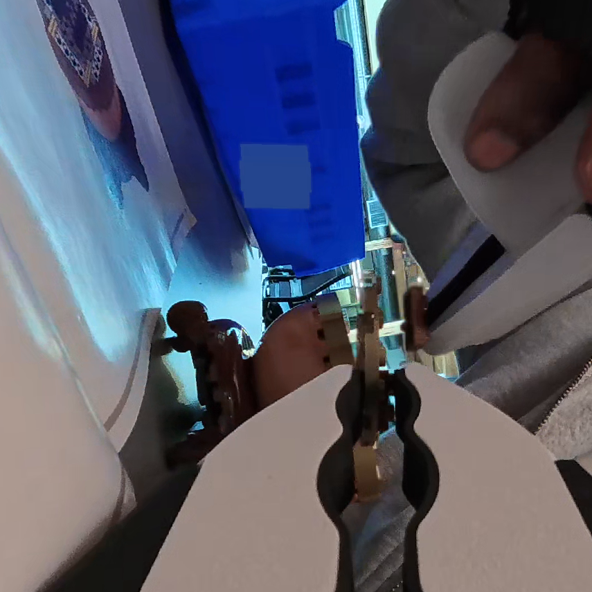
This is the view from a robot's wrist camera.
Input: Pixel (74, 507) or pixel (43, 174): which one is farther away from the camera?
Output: pixel (43, 174)
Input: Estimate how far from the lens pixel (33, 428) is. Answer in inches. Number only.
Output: 3.8
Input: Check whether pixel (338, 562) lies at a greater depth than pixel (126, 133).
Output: no
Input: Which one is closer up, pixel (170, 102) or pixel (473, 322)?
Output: pixel (473, 322)
